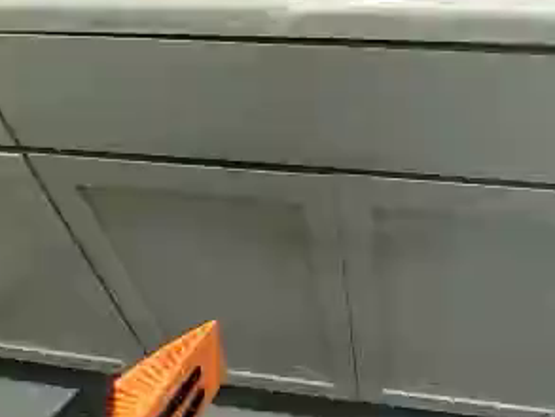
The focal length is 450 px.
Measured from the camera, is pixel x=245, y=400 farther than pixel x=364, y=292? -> Yep
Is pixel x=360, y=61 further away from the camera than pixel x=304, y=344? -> Nope
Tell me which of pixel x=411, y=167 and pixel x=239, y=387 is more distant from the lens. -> Pixel x=239, y=387
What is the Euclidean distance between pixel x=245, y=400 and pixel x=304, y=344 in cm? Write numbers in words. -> Twenty-nine centimetres
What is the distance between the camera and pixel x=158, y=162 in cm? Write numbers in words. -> Seventy centimetres
